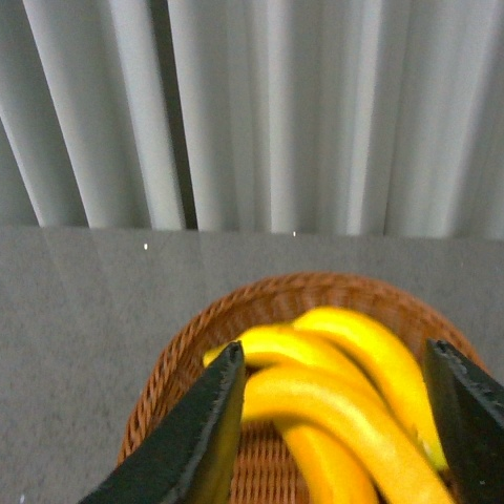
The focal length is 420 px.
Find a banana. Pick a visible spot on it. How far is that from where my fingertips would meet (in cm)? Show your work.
Where the fingertips would meet: pixel (319, 351), depth ≈ 10.0 cm
Banana: pixel (298, 393), depth ≈ 28.0 cm
Forward = object depth - fingertip depth = 28.0 - 10.0 = 18.0 cm
Right of the fingertips ≈ 0.0 cm
Down from the fingertips ≈ 6.9 cm
Distance = √(forward² + right² + down²) = √(18.0² + 0.0² + 6.9²) = 19.3 cm
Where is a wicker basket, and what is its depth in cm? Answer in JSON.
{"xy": [268, 477], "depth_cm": 30.5}
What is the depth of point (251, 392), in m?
0.29
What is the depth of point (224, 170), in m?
0.61
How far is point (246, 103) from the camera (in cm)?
56.7
